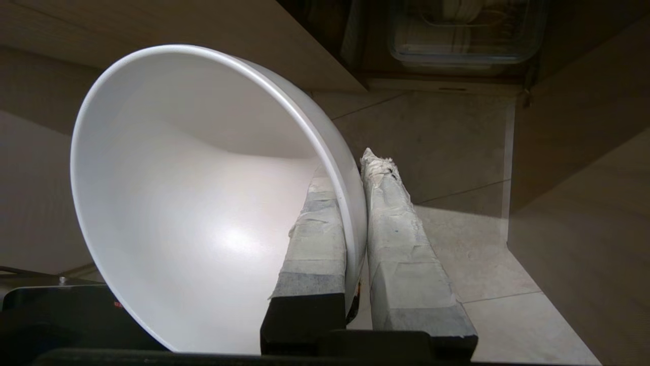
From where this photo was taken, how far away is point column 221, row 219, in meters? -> The depth is 0.171 meters.
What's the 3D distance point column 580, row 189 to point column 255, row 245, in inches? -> About 20.0 inches.
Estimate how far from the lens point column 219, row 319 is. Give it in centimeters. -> 15.6 centimeters.
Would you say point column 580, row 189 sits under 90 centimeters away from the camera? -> yes
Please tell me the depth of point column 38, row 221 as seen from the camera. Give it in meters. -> The depth is 0.971 meters.
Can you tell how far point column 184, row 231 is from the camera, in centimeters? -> The camera is 16.4 centimeters from point column 184, row 231.
